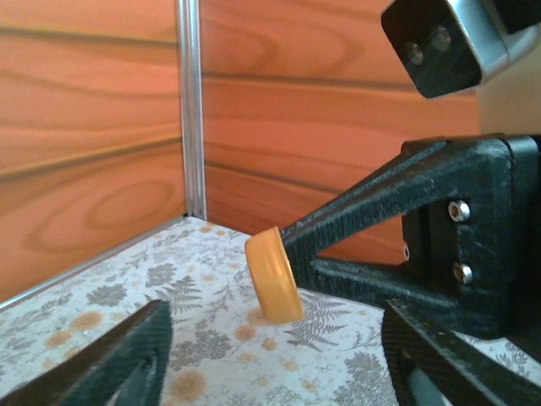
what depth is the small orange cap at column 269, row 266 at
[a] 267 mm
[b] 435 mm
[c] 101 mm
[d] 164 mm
c
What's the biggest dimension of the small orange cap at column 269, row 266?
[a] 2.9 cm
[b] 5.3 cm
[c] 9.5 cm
a
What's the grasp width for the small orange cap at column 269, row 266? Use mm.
12 mm
